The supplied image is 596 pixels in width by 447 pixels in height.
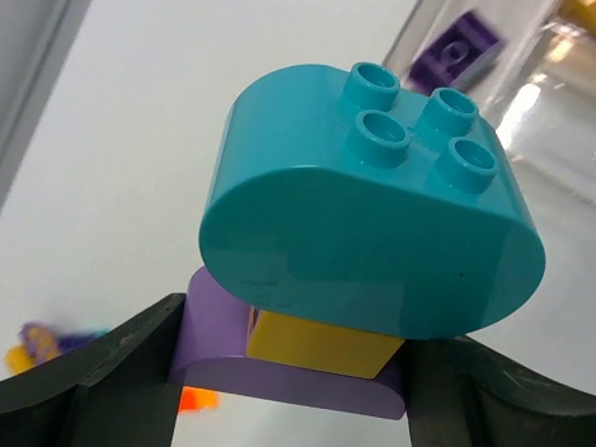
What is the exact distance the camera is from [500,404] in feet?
0.222

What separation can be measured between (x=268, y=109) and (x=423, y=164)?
0.028 metres

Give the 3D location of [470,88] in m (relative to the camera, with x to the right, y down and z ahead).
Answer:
(0.128, -0.100, 0.368)

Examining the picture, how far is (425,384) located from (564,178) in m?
0.296

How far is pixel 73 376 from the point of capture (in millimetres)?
87

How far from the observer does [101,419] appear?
8.7 cm

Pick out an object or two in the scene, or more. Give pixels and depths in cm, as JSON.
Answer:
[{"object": "rounded teal cap", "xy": [371, 215], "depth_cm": 7.9}]

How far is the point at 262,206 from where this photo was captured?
0.079 metres

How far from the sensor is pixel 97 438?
0.085 metres

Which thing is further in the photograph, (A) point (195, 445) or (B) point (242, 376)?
(A) point (195, 445)

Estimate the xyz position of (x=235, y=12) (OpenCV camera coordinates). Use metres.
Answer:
(-0.052, -0.179, 0.431)

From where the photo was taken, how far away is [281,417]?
41.1 centimetres

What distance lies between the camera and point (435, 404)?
0.098m

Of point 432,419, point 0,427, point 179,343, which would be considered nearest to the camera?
point 0,427

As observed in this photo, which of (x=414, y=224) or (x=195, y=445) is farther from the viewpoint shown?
(x=195, y=445)

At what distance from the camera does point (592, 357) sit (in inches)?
13.31

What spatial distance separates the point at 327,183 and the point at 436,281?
1.20 inches

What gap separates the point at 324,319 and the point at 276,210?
0.030 metres
